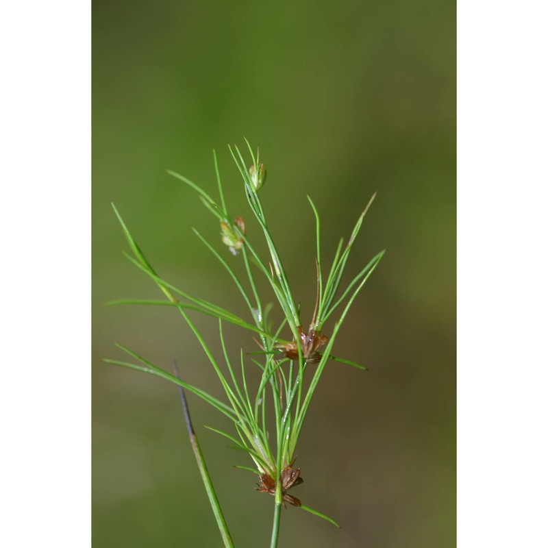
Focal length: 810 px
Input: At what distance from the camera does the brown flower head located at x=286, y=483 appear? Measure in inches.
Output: 4.9 in.
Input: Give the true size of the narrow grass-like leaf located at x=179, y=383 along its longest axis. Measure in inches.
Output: 0.9 in.
